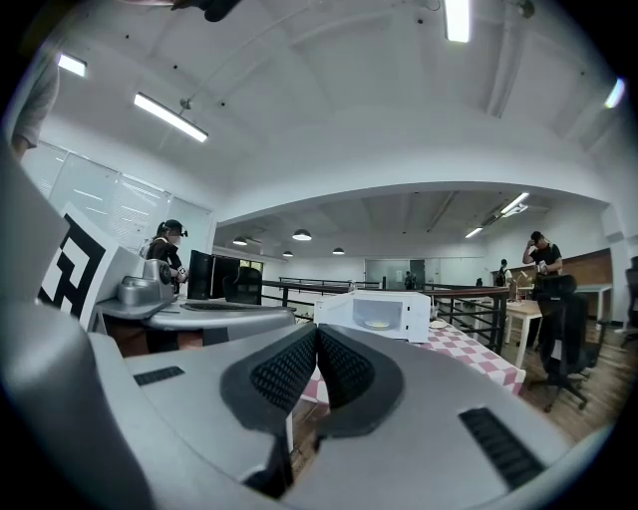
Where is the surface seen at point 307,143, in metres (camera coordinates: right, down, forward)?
(-0.221, -1.855, 2.255)

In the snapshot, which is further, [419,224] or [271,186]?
[419,224]

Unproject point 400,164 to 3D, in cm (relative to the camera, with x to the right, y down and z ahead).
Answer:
(96.6, -105.4, 154.7)

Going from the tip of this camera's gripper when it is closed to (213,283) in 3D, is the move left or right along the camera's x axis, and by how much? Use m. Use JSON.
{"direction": "left", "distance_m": 1.159}

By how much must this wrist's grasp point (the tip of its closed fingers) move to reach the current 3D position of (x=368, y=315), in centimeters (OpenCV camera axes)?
(30.0, 33.7, 75.1)

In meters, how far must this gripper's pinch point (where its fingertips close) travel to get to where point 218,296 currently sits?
1.823

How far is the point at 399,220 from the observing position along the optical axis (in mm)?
4580

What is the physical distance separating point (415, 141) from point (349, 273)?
14.542 ft

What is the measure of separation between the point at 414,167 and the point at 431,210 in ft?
10.037

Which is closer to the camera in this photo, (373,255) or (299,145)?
(299,145)

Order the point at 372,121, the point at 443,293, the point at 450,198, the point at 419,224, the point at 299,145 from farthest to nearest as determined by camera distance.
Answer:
the point at 419,224
the point at 450,198
the point at 299,145
the point at 372,121
the point at 443,293

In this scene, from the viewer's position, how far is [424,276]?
4.719 meters

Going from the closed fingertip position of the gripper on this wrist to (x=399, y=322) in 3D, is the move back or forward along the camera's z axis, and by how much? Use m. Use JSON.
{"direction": "forward", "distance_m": 0.664}

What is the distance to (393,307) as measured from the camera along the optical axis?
0.788m

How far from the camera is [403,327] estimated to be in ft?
2.305

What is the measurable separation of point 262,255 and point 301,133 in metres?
4.482

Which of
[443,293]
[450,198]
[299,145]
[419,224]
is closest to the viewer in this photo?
[443,293]

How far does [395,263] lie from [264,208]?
4791 millimetres

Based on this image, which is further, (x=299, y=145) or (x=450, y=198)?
(x=450, y=198)

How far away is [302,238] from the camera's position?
3.981m

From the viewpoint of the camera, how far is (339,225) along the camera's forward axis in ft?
17.272

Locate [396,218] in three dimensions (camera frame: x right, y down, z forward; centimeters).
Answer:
(245.9, -107.5, 451.6)

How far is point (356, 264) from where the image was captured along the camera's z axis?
5322 mm

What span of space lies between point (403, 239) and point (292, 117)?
4980 mm

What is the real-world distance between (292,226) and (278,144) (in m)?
3.113

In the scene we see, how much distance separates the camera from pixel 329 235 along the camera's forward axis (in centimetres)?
570.9

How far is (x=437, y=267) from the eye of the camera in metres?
4.562
